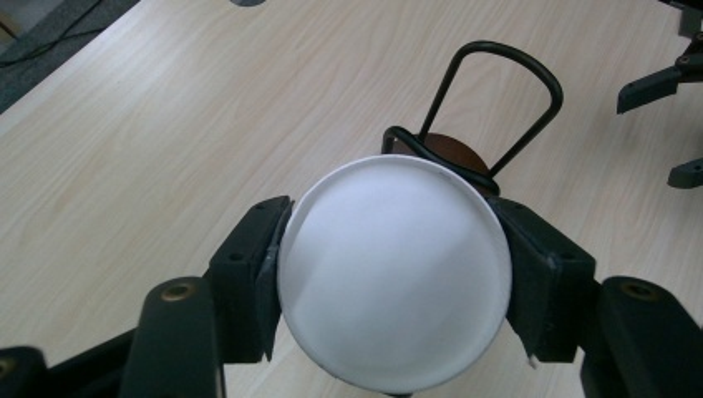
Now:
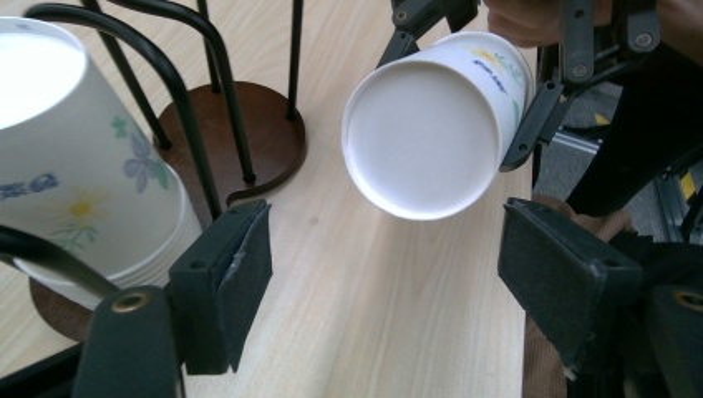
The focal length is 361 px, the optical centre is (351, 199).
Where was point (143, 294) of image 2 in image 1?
on the gripper
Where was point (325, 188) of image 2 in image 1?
hidden
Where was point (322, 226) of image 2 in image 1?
hidden
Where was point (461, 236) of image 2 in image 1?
hidden
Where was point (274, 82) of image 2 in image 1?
[466, 130]
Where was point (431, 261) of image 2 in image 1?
hidden
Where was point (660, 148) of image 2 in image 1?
out of view
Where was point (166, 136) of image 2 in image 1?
hidden
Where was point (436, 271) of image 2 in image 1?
hidden
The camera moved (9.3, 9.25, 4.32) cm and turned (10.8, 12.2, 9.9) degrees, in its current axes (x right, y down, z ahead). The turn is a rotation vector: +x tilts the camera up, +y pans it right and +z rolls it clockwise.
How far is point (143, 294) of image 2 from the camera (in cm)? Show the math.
In image 1: it moves with the camera, so can't triangulate
Depth ~ 6.2 cm
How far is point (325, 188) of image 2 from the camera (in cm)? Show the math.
In image 1: hidden, so can't triangulate
Depth ~ 26.1 cm
